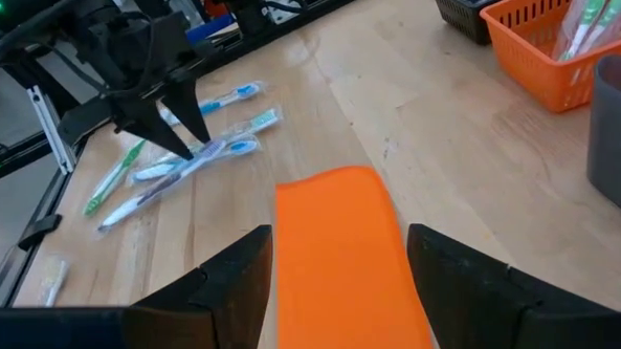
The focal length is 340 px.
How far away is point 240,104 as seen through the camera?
476 millimetres

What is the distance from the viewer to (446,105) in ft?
1.06

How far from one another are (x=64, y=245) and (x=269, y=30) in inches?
17.16

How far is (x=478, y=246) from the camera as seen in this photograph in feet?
0.74

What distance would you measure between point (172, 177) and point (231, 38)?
0.33 metres

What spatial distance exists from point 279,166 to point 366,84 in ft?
0.47

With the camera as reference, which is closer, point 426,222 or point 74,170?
point 426,222

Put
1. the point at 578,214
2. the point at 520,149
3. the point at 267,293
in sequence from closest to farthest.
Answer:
1. the point at 267,293
2. the point at 578,214
3. the point at 520,149

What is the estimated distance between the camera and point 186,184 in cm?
39.4

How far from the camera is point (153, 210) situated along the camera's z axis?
385 millimetres

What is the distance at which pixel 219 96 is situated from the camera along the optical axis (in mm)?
508

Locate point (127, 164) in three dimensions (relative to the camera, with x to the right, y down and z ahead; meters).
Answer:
(-0.254, -0.014, 0.463)

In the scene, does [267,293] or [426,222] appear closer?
[267,293]

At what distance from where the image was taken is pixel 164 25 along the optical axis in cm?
29.2

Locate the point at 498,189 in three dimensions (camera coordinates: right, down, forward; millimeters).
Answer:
(137, 11, 247)

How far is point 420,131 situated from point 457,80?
0.255ft

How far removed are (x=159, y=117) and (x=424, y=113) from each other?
26.0 centimetres

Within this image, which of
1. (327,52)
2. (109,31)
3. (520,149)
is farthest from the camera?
(327,52)

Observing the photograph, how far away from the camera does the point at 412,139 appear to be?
311mm

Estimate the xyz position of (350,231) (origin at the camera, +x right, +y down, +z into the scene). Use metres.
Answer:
(0.031, 0.044, 0.266)

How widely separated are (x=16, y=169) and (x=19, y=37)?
0.51 m

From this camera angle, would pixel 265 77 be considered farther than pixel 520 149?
Yes

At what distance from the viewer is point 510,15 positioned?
1.006 ft
